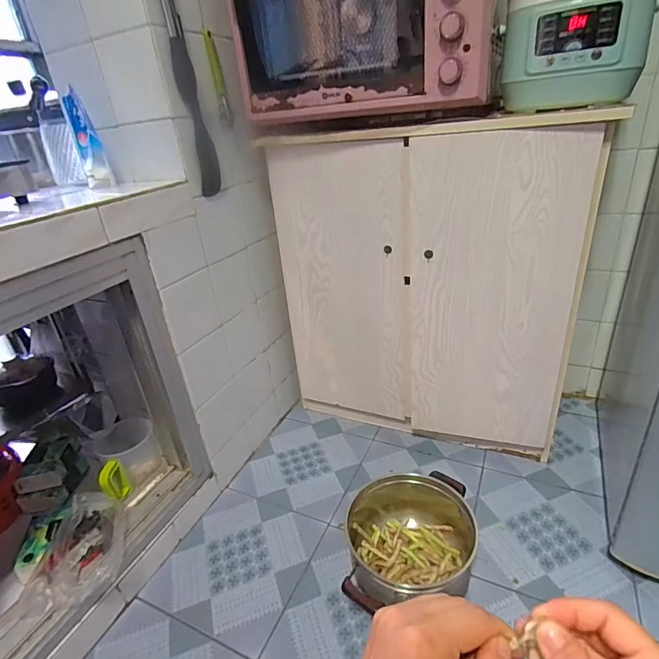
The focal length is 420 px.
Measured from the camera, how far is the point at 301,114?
877 mm

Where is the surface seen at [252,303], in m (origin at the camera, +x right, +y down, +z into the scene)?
(-0.205, -0.070, 1.108)

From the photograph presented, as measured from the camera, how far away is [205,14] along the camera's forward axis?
85.6cm

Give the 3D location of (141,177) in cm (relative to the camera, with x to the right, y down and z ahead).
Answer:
(-41.4, -33.4, 91.6)

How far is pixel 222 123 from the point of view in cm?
91.3

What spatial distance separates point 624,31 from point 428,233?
0.435 metres

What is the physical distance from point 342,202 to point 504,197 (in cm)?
34.8

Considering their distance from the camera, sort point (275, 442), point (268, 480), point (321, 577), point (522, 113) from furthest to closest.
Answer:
point (275, 442) > point (268, 480) > point (321, 577) > point (522, 113)

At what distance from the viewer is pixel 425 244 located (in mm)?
897

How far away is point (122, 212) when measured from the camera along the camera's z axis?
0.736m

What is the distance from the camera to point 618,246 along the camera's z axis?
3.474 ft

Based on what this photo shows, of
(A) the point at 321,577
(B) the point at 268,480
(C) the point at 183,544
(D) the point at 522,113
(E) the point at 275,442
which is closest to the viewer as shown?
(D) the point at 522,113

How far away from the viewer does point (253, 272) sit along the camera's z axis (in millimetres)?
1089

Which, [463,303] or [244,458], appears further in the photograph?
[244,458]

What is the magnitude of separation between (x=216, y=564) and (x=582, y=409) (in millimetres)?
1057

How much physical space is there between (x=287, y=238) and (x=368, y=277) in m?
0.235

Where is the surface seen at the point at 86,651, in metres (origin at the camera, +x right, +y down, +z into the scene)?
(-0.442, 0.587, 0.757)

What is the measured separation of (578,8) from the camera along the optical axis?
0.666m

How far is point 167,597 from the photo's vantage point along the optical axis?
842 mm

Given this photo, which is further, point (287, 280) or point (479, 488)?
point (287, 280)

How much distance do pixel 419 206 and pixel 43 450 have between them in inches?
41.61

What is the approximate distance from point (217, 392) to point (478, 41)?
0.892 meters
